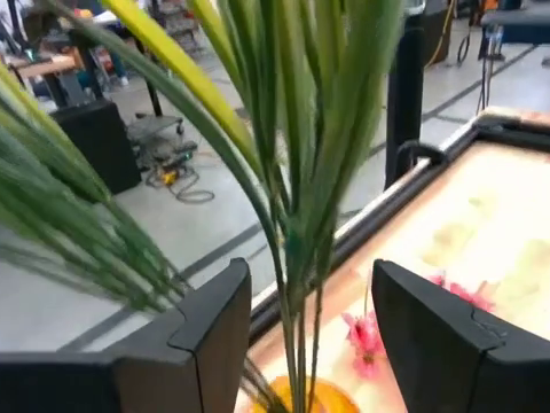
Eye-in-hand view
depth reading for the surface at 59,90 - 2.44m
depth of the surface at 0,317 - 1.72m
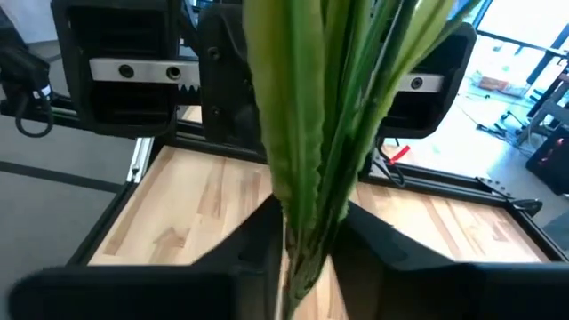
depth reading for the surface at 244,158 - 0.57m
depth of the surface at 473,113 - 3.95m
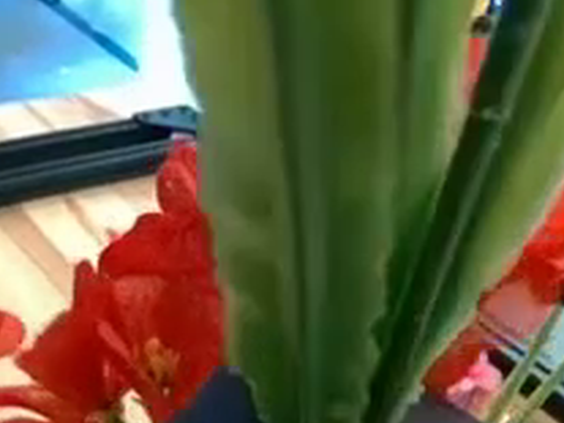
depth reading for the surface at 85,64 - 3.33m
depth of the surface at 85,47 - 3.47m
